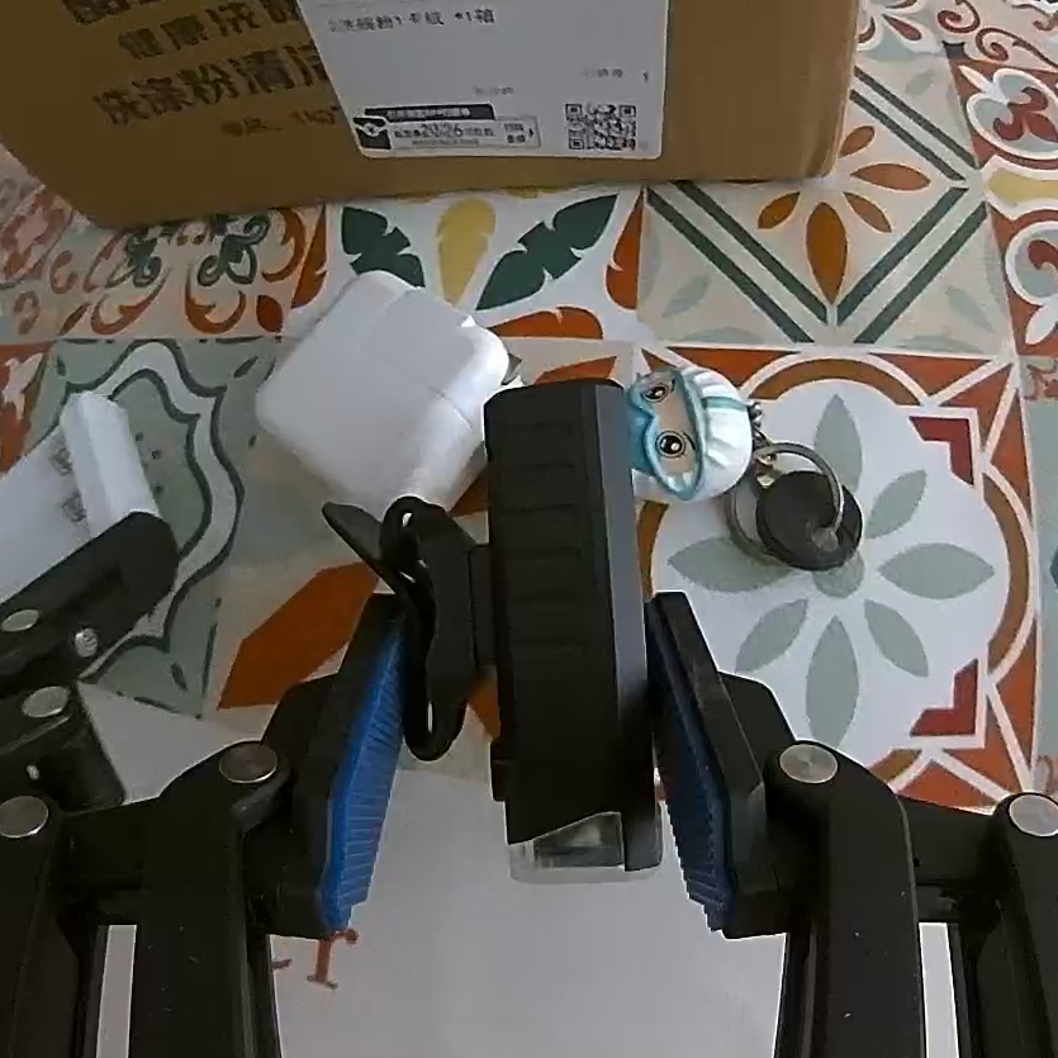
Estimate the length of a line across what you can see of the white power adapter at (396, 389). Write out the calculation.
Physical span ≈ 4.4 cm
Opposite edges: (326, 487), (456, 309)
Span in the image = √((456 - 326)² + (487 - 309)²) = 220 px
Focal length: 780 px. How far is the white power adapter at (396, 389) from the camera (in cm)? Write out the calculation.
Depth = focal length · physical span / span in the image = 780 · 4.4 / 220 = 15.6 cm
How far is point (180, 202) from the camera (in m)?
0.214
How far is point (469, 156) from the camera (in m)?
0.187
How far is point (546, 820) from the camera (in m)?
0.092
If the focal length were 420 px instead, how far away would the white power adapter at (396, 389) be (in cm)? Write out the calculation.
Depth = focal length · physical span / span in the image = 420 · 4.4 / 220 = 8.4 cm
